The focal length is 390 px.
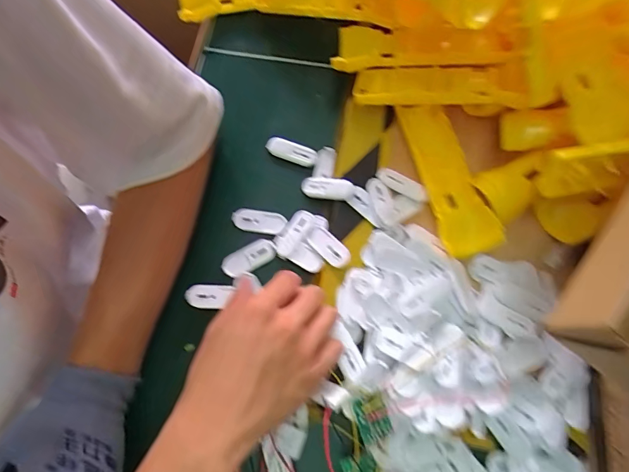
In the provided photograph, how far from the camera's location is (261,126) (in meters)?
0.389

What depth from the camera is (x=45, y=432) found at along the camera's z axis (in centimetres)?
25.5

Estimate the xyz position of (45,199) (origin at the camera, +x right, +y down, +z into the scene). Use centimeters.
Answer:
(-18.7, -2.5, 27.2)

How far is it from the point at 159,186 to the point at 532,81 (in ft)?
0.993

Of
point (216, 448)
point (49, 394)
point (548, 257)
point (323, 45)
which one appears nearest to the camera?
point (216, 448)

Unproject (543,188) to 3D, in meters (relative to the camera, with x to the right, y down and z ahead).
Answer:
(0.188, -0.039, 0.320)

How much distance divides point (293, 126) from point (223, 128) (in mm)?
70

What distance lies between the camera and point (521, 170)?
0.338 meters

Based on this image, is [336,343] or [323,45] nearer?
[336,343]

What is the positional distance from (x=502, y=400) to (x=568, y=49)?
0.263 meters

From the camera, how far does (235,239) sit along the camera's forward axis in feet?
1.199

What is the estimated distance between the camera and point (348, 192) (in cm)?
35.9

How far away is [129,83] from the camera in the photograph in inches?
9.60

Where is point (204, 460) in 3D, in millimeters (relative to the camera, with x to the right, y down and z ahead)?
(-66, 134, 233)

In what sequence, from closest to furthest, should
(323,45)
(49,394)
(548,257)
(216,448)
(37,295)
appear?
(216,448) → (49,394) → (37,295) → (548,257) → (323,45)

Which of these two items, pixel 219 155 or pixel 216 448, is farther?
pixel 219 155

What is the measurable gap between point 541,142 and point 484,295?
0.459 feet

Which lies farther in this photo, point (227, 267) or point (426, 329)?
point (227, 267)

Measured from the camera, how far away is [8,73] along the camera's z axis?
0.651ft

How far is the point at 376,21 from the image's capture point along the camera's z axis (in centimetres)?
35.8

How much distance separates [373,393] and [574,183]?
0.224 metres

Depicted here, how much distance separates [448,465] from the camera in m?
0.309

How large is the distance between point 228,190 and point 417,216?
7.04 inches
